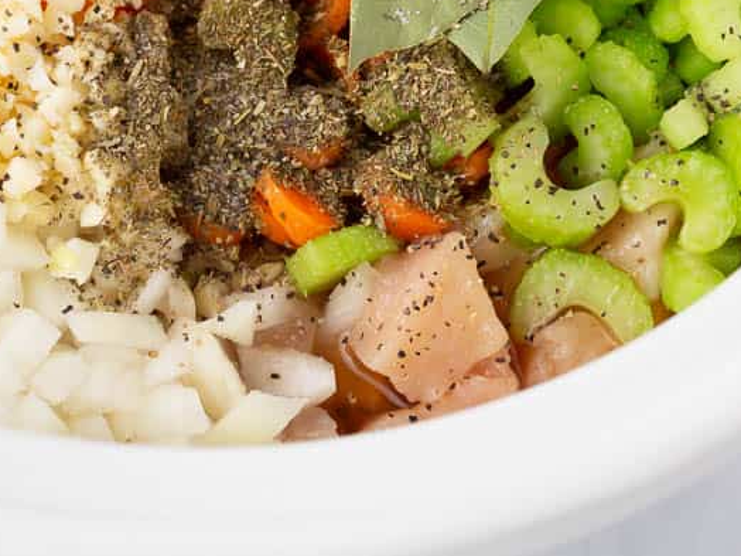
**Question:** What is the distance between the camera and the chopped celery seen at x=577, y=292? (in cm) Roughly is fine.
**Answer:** 45

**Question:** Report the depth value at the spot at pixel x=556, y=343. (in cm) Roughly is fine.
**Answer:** 45

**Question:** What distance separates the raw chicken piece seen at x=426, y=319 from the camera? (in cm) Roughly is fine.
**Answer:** 45

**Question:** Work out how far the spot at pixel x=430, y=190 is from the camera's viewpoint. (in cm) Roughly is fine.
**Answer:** 47

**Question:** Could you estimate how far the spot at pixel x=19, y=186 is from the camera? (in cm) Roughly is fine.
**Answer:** 47

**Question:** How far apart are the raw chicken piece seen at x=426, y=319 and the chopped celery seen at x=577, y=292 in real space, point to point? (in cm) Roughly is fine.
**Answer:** 3

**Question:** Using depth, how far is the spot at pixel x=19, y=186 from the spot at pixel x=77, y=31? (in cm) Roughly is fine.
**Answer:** 3

